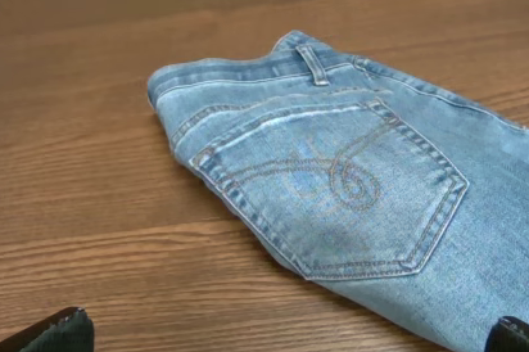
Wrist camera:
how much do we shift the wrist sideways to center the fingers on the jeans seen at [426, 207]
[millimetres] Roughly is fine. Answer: right 71
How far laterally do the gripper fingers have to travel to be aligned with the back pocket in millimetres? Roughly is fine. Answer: right 26
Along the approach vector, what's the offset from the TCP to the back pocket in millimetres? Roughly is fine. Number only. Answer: 143
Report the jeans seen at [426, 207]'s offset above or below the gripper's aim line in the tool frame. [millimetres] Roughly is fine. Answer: down 35
